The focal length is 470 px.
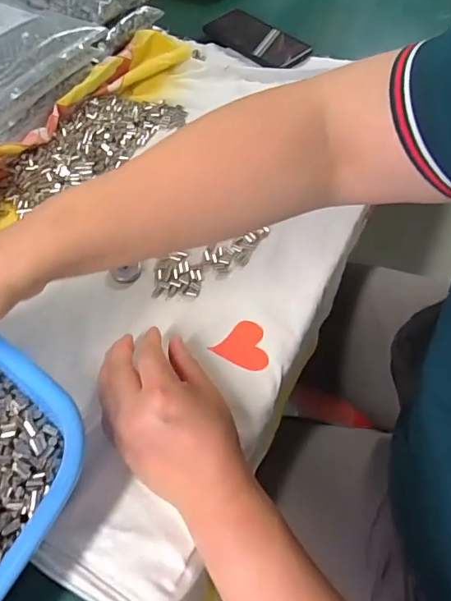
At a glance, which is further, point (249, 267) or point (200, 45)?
point (200, 45)

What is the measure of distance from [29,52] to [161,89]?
0.613ft

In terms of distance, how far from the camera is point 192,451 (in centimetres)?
31.8

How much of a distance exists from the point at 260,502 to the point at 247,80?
20.51 inches

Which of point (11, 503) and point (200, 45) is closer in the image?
point (11, 503)

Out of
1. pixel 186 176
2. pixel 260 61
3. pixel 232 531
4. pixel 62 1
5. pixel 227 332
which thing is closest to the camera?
pixel 186 176

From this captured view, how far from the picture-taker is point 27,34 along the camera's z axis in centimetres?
48.5

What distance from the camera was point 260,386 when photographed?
40.0cm

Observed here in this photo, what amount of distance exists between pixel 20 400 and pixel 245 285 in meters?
0.214

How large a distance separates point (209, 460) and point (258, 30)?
0.658m

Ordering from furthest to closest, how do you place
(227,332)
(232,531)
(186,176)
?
(227,332)
(232,531)
(186,176)

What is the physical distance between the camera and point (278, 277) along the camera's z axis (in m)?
0.452

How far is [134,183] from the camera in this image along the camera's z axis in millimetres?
257

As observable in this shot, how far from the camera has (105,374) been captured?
0.366 m

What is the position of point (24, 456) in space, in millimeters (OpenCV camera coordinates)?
(-136, 100, 322)

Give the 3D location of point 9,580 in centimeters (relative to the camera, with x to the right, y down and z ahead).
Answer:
(-11.5, 14.2, 26.5)

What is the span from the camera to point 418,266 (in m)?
0.648

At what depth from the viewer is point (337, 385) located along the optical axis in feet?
2.253

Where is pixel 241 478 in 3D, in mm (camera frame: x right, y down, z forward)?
(8, 106, 324)

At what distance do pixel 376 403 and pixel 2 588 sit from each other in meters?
0.499

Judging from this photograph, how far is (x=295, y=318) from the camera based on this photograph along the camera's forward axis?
0.435m

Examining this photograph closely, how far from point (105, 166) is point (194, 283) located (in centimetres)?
19.2

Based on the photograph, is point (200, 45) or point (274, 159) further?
point (200, 45)
